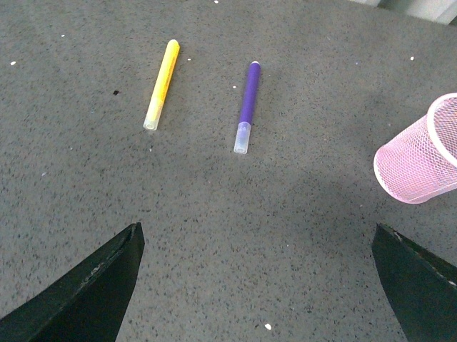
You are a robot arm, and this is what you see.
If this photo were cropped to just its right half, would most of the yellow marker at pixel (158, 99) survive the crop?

no

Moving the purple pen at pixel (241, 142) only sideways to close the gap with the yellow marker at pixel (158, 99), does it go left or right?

left

